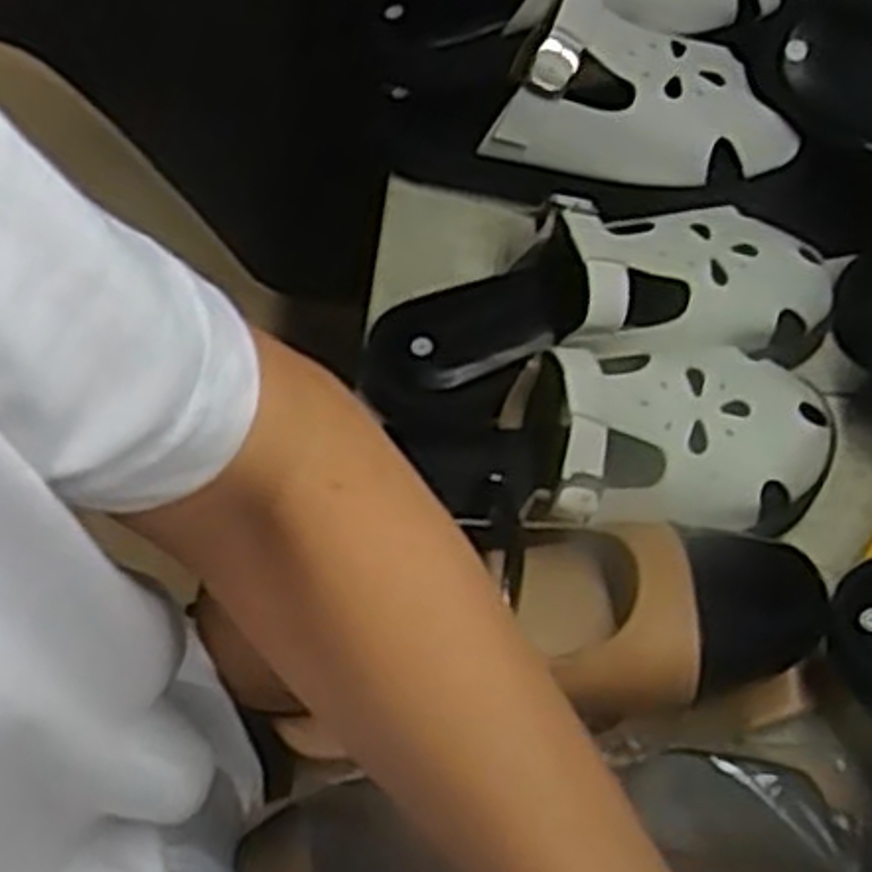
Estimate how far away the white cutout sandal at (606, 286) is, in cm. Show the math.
Endpoints: (374, 322), (835, 282)
Physical size ~ 24.7 cm
Size in the image = sqrt((835 - 374)**2 + (322 - 282)**2) = 463 px
Focal length ~ 1250 px
Distance from the camera = focal length * physical size / size in the image = 1250 * 24.7 / 463 = 66.7 cm
